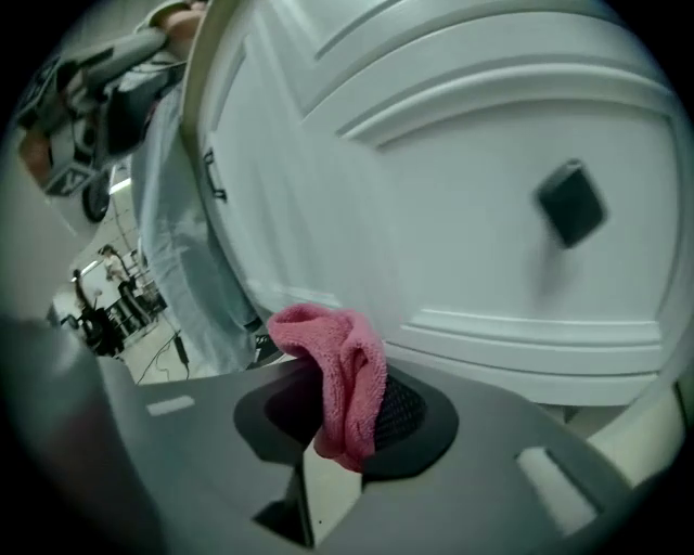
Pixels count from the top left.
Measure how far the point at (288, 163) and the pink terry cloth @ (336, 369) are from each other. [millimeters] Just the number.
197
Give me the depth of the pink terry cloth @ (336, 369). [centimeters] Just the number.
8.2
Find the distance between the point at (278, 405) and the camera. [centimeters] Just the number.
6.0
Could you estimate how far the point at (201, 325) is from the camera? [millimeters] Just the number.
351
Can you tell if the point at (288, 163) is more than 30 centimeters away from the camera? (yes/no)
no
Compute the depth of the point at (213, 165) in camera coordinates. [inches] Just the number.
10.3
